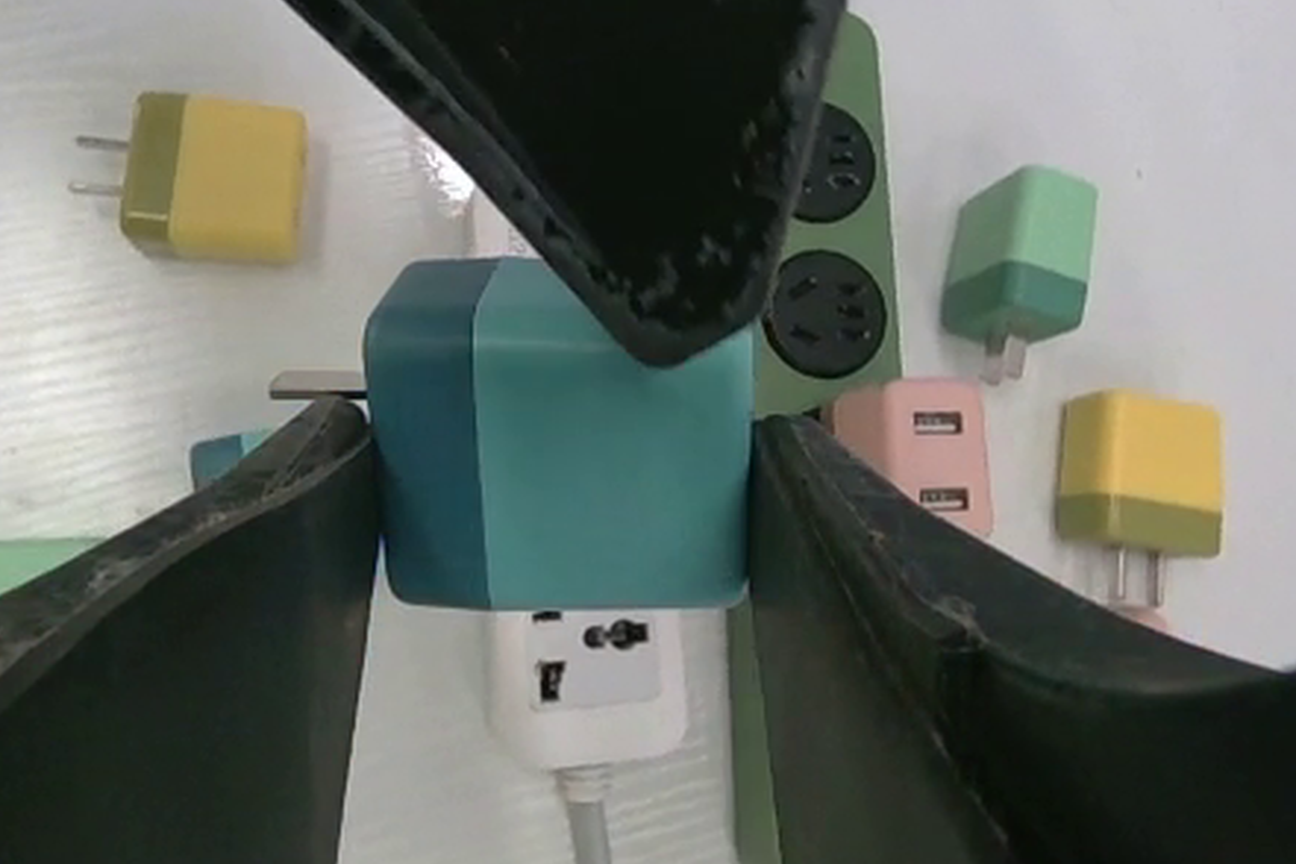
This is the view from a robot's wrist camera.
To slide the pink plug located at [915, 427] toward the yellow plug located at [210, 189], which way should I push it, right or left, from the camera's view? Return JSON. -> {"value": "left"}
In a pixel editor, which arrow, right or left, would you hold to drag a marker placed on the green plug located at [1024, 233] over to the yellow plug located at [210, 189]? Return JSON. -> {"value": "left"}
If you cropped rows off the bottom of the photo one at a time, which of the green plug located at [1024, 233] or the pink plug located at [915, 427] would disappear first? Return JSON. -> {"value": "the pink plug"}
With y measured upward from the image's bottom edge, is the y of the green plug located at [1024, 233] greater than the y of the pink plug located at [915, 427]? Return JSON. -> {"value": "yes"}
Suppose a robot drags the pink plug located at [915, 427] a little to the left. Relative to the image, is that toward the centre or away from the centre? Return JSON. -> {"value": "toward the centre"}
